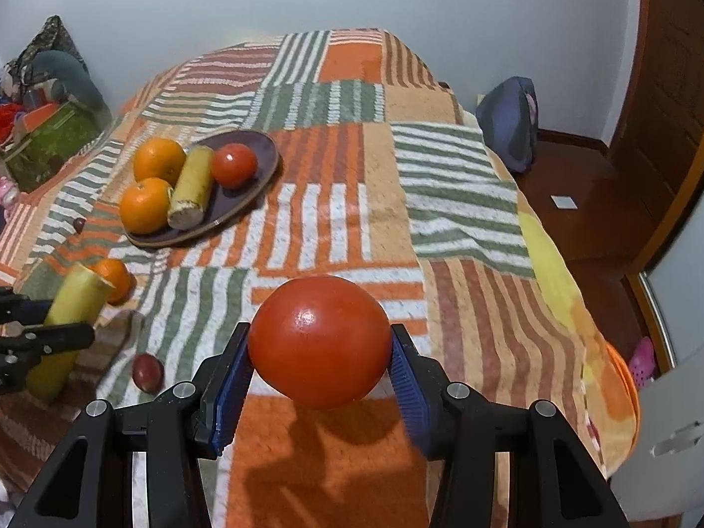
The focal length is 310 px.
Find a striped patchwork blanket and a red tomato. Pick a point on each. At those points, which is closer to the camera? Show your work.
Striped patchwork blanket: pixel (452, 225), depth ≈ 24.0 cm
Red tomato: pixel (320, 340), depth ≈ 9.0 cm
Depths: 9.0 < 24.0
Closer: red tomato
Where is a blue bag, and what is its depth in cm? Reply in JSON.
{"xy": [509, 124], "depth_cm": 104.7}
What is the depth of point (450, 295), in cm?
18.6
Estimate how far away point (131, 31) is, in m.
0.975
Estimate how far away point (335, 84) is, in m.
0.453
